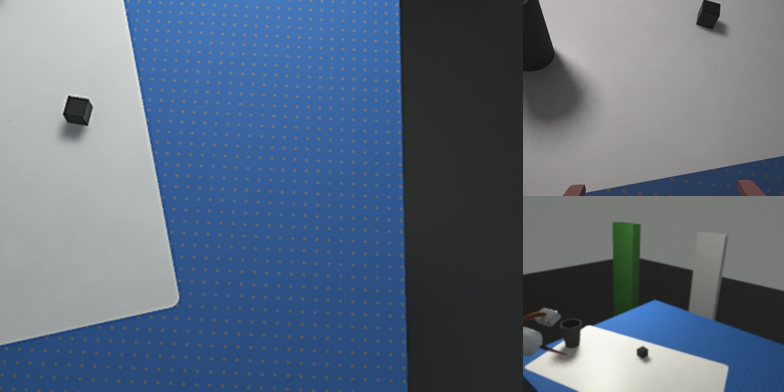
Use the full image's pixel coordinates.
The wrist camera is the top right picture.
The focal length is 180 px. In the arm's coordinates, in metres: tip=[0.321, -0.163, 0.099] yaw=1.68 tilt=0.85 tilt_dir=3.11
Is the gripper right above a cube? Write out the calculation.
Cube: pixel (708, 14)
Where the gripper would land if lowered straight down: (641, 186)
Error right in the picture: about 0.110 m
Error up in the picture: about 0.256 m
Picture right, in the arm's axes = (cos(yaw), sin(yaw)) = (cos(1.68), sin(1.68)) = (-0.109, 0.994)
Picture up, in the arm's axes = (-sin(yaw), cos(yaw)) = (-0.994, -0.109)
Move = error right * picture right + error up * picture up = 0.110 * (-0.109, 0.994) + 0.256 * (-0.994, -0.109) = (-0.266, 0.081) m
New position = tip + move = (0.321, -0.163) + (-0.266, 0.081) = (0.055, -0.082) m
Distance to move = sqrt((-0.266)^2 + 0.081^2) = 0.278 m
Lined up (within 0.02 m)? 0.278 >= 0.02, so no
